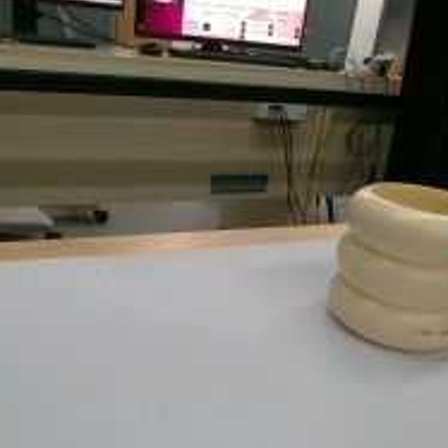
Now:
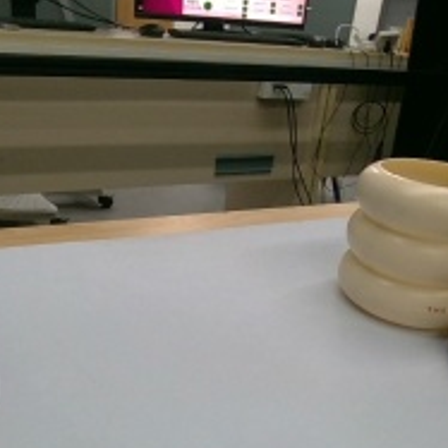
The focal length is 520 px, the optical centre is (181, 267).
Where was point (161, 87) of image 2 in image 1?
[159, 105]
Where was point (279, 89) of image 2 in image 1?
[274, 110]
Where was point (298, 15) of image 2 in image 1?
[295, 38]
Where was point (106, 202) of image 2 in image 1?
[102, 217]
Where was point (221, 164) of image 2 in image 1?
[216, 181]
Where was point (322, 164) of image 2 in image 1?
[316, 183]
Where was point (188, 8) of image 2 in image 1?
[187, 28]
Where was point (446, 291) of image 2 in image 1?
[433, 314]
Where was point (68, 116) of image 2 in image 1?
[66, 131]
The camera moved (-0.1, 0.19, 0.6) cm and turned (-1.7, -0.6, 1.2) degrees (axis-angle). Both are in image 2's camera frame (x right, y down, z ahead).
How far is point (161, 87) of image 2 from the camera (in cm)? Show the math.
Same point in image 1: (159, 105)
Lens distortion: small
Without the rotation = (159, 105) rotated by (1.7, 0.6, -1.2) degrees = (161, 88)
Shift in y = 88 - 87 = 1 px, too small to triangulate
Estimated depth ≈ 145.9 cm
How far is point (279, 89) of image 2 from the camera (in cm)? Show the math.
Same point in image 1: (274, 110)
Lens distortion: small
Without the rotation = (274, 110) rotated by (1.7, 0.6, -1.2) degrees = (277, 91)
Shift in x = 277 - 279 = -2 px, too small to triangulate
Estimated depth ≈ 158.1 cm
